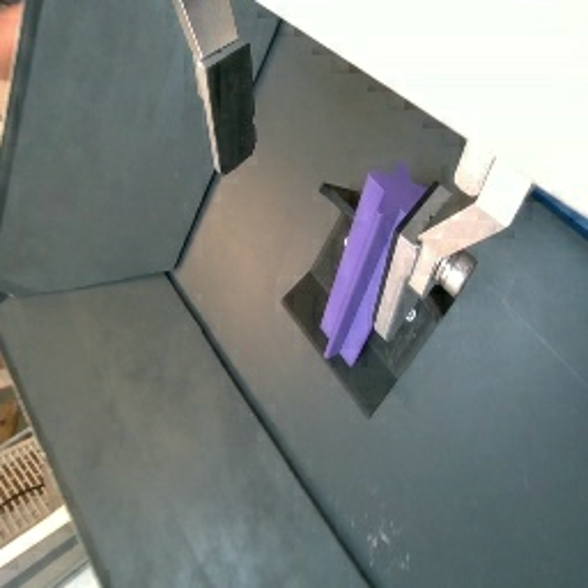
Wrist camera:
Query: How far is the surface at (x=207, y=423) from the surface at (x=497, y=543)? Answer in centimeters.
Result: 30.5 cm
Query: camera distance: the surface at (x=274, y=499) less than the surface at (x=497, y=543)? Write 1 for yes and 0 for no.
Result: 0
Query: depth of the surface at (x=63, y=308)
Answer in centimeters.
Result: 47.5 cm
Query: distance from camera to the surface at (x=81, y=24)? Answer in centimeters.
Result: 35.7 cm
